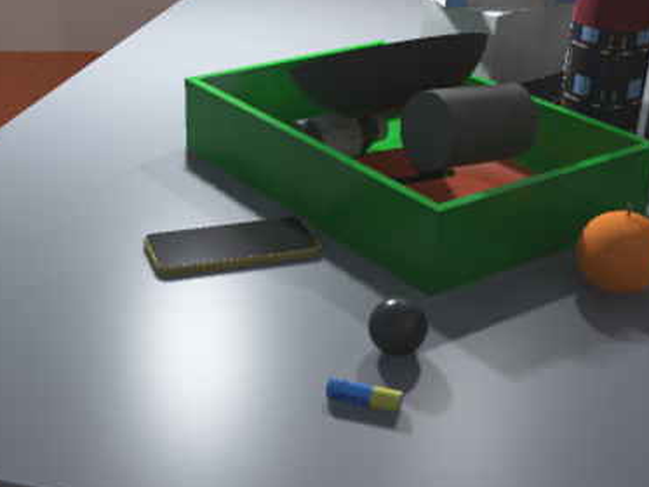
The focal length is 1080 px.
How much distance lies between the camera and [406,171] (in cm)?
107.0

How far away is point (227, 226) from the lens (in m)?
0.944

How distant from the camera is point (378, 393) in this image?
28.18 inches

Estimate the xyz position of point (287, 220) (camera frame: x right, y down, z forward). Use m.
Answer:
(-0.033, -0.021, 0.961)

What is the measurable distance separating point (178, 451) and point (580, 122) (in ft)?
1.776

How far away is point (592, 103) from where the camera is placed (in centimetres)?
105.0

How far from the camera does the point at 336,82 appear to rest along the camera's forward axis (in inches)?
38.49

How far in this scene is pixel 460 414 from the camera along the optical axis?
0.721 m

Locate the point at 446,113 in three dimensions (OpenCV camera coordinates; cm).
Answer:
(9.9, -10.6, 89.6)

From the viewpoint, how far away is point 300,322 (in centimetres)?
81.9

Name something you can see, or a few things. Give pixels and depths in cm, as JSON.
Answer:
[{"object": "phone", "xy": [230, 246], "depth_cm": 91.1}]

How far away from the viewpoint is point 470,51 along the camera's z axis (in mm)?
988

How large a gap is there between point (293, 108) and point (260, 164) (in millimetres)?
184

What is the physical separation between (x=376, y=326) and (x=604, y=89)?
41.0cm

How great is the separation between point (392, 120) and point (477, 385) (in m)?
0.516
